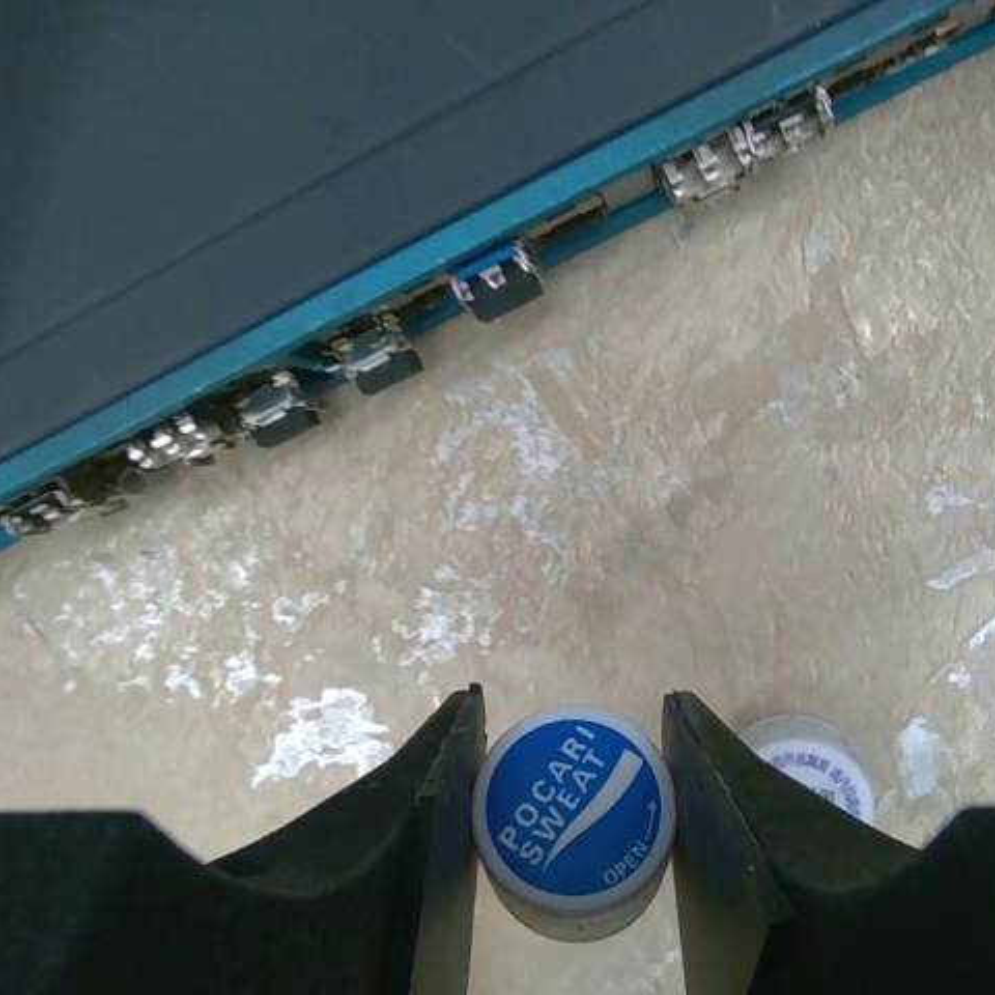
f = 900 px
Q1. In this image, how far are the gripper's fingertips from the blue-topped cap located at (577,817)? Measure in inches.
A1. 1.4 inches

